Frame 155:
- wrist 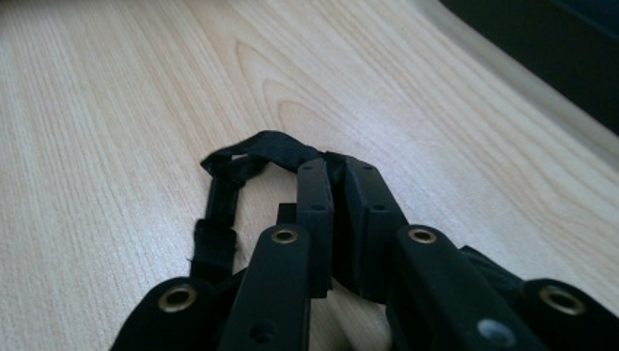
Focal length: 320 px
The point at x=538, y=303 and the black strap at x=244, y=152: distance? ~8.4 cm
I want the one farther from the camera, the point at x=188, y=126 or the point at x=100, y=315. the point at x=188, y=126
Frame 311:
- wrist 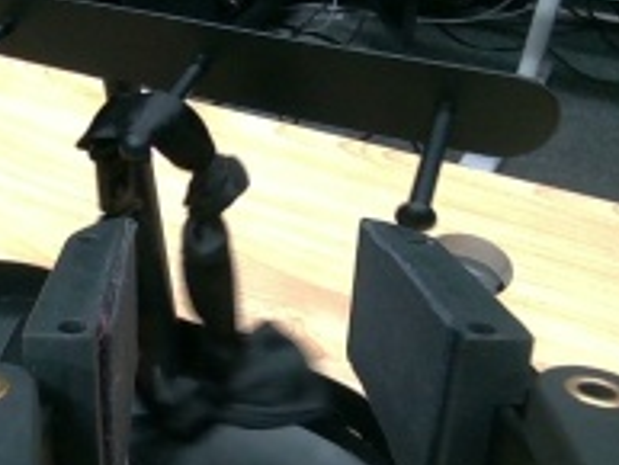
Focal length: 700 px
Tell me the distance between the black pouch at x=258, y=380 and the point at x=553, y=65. ~170.1 cm
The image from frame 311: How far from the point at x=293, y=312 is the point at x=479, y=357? ~29.1 cm
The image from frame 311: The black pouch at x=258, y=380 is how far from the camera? ~24.5 cm
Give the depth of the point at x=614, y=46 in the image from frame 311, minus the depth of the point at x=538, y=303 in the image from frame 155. 179.8 cm
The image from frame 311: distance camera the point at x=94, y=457 ~7.1 cm
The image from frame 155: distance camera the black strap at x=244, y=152 ~10.4 cm
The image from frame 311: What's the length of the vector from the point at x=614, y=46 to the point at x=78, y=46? ~187.2 cm
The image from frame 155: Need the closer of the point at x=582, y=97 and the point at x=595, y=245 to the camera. the point at x=595, y=245
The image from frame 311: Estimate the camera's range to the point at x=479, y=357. ~7.6 cm
